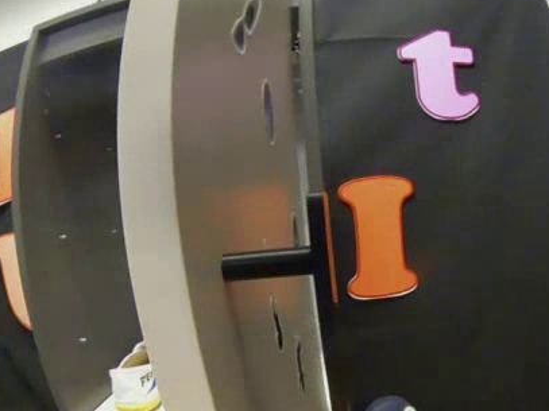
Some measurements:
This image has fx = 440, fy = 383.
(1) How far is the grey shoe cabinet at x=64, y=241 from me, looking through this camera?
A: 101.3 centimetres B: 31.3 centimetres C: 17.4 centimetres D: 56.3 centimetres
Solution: D
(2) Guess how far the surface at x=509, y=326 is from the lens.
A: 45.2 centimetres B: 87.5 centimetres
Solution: B
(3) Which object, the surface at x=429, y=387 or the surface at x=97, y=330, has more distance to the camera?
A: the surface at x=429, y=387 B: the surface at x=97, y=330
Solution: A
